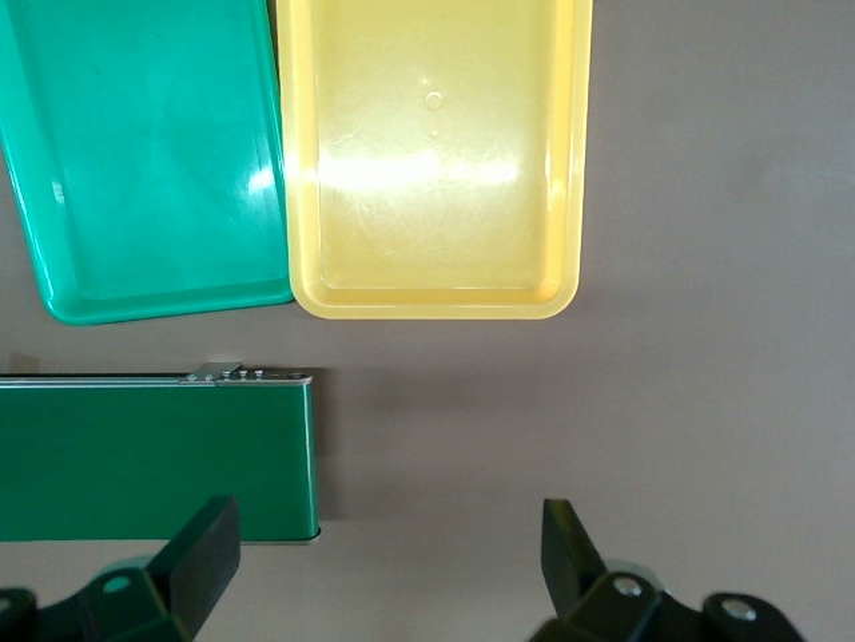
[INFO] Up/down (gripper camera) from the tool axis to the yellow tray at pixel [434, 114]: up
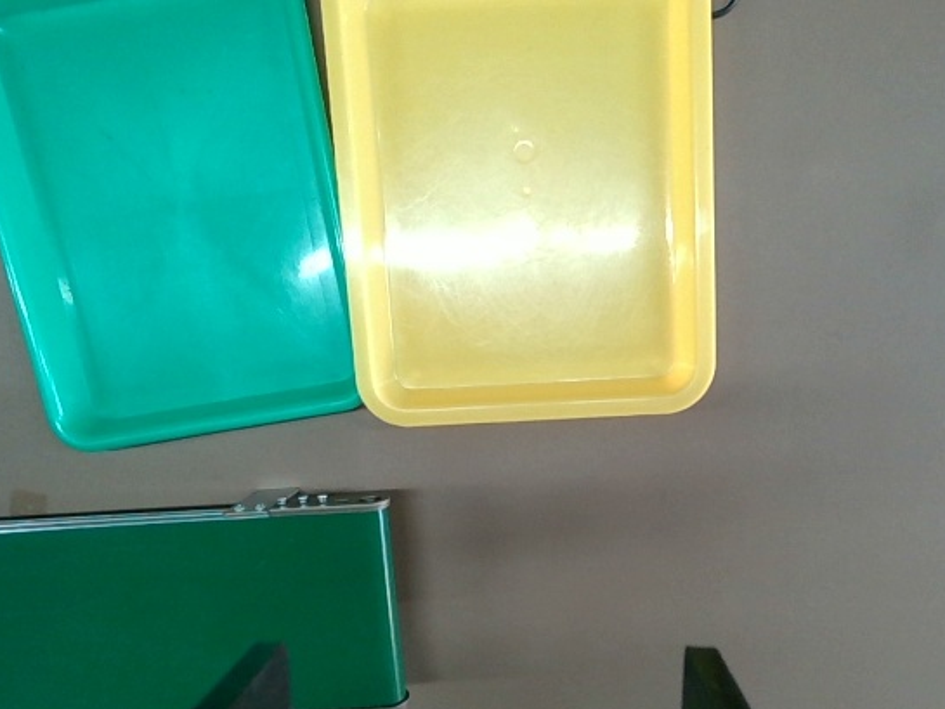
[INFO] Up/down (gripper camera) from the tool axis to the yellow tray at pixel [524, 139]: up
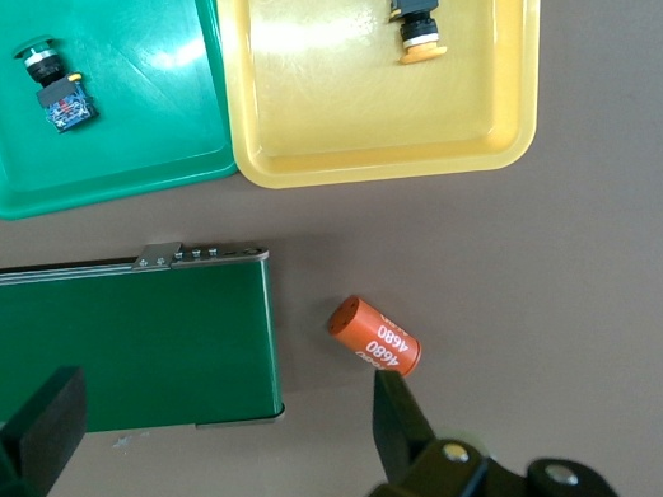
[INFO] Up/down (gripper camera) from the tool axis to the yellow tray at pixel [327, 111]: up
